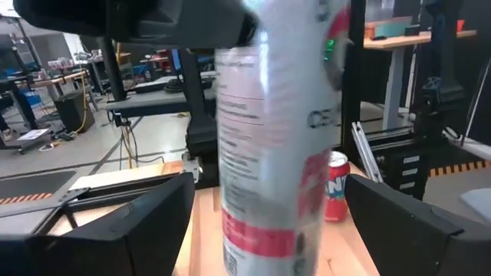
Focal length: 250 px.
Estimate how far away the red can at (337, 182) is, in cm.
46.4
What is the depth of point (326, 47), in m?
0.093
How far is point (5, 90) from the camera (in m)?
3.146
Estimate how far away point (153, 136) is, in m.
3.193
